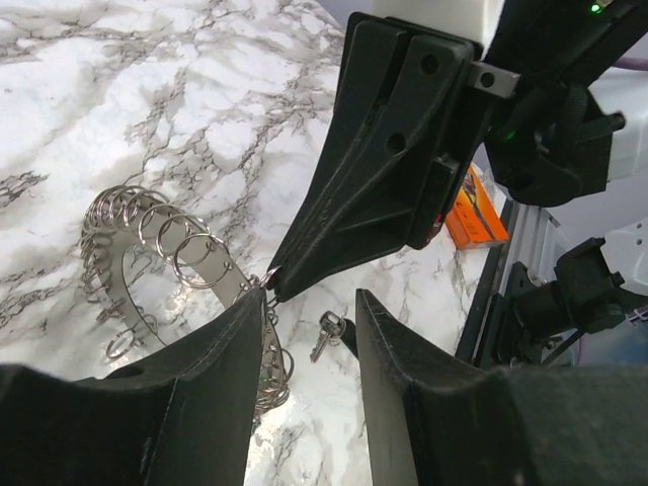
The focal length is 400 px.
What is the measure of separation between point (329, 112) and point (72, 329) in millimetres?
397

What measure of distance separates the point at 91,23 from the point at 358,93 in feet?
1.16

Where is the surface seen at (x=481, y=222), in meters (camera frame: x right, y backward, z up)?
(0.219, -0.559, 0.036)

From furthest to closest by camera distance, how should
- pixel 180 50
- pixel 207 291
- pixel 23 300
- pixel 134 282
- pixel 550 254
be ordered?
1. pixel 550 254
2. pixel 180 50
3. pixel 207 291
4. pixel 134 282
5. pixel 23 300

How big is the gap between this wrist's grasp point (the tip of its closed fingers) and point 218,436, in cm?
7.2

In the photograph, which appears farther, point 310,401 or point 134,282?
point 310,401

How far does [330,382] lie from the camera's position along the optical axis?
0.34m

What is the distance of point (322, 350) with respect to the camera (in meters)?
0.34

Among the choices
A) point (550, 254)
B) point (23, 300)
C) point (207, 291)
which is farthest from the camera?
point (550, 254)

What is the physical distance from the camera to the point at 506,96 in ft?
0.54

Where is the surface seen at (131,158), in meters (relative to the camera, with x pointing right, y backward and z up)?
(-0.166, -0.334, 0.076)

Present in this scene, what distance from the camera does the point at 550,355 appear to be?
485mm

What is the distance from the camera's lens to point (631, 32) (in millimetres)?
198

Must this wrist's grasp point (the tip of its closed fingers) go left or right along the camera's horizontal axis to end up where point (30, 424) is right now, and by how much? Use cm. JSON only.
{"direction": "left", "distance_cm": 2.1}

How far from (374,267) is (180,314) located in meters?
0.21

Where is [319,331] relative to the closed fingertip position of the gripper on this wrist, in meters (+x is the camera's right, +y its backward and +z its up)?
(0.000, -0.205, -0.056)

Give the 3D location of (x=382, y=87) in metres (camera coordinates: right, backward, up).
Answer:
(0.024, -0.169, 0.069)

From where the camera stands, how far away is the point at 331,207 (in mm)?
169

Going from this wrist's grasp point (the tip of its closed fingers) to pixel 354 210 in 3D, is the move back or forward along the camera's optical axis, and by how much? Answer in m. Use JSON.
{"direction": "forward", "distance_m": 0.026}

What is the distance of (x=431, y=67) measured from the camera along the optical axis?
0.16m

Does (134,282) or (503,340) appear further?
(503,340)

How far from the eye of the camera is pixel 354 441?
1.054 ft

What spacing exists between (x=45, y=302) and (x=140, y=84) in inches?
9.05

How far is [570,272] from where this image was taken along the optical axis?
45.6 centimetres

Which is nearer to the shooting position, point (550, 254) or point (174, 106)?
point (174, 106)

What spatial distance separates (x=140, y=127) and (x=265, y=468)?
302 millimetres

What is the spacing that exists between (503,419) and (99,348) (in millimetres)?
281
